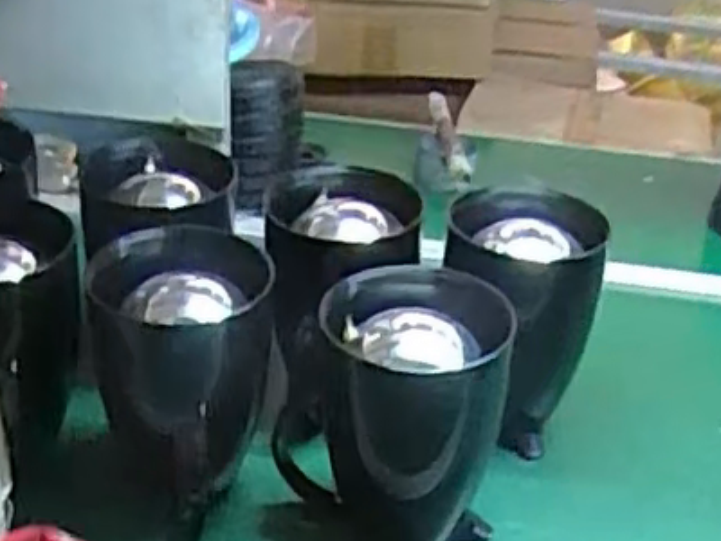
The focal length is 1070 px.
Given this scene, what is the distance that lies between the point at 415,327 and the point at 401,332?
11mm

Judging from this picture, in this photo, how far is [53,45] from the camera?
1.088 meters

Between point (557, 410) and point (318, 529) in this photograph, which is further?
point (557, 410)

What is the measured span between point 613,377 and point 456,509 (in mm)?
258

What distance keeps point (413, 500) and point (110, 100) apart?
563 mm

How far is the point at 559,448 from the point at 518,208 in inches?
8.08

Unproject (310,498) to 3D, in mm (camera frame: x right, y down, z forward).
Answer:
(-38, 174, 816)

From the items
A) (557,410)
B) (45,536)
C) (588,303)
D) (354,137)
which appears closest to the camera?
(45,536)

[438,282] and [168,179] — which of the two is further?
[168,179]

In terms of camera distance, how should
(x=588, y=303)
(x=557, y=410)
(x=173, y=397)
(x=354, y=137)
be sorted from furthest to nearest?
1. (x=354, y=137)
2. (x=557, y=410)
3. (x=588, y=303)
4. (x=173, y=397)

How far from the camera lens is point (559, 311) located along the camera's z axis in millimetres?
833

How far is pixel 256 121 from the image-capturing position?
1167 millimetres

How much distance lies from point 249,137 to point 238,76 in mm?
68

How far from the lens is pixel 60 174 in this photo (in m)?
1.206

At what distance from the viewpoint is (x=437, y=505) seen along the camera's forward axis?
780 millimetres

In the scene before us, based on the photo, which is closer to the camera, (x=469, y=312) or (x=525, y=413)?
(x=469, y=312)

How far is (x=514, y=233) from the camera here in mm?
857

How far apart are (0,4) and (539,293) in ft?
2.032

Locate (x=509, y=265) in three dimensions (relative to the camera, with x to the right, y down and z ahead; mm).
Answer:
(114, -3, 824)

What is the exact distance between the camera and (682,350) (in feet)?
3.270

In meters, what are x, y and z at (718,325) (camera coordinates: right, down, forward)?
(0.353, 0.054, 1.059)

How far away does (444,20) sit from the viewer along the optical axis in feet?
5.960

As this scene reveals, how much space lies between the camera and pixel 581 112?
6.694ft
